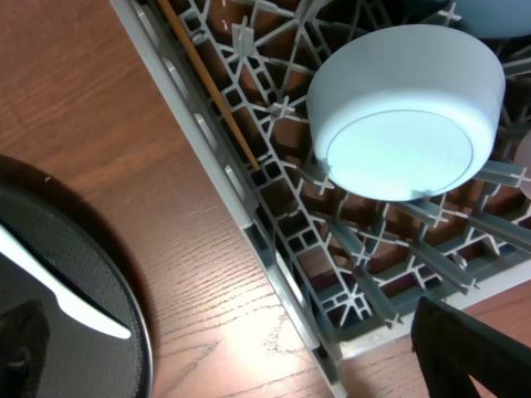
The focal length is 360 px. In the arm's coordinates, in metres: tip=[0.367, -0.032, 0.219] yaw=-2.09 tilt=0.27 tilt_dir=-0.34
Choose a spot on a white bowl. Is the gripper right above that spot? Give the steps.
White bowl: at (406, 92)
Going straight down, the gripper lands at: (241, 220)
Error right in the image ≈ 0.085 m
Error up in the image ≈ 0.075 m
Image right, in the arm's axes = (cos(yaw), sin(yaw)) = (cos(-2.09), sin(-2.09)) = (-0.496, -0.868)
Image up, in the arm's axes = (-sin(yaw), cos(yaw)) = (0.868, -0.496)
Move = error right × image right + error up × image up = 0.085 × (-0.496, -0.868) + 0.075 × (0.868, -0.496) = (0.023, -0.111) m
Goal = tip + move = (0.367, -0.032) + (0.023, -0.111) = (0.390, -0.143) m
Distance to move = √(0.023² + (-0.111)²) = 0.113 m
Lined up (within 0.02 m)? 0.113 ≥ 0.02, so no
